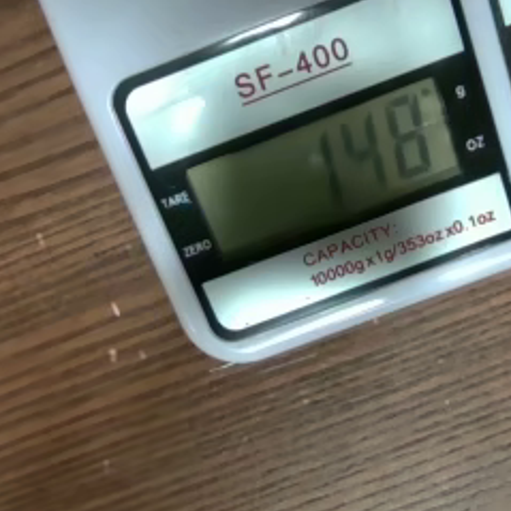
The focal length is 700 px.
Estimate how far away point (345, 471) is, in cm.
16.9
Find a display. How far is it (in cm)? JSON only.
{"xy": [304, 184], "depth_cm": 13.9}
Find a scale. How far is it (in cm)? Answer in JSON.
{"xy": [403, 99], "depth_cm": 13.5}
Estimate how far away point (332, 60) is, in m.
0.132
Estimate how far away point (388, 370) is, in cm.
16.5
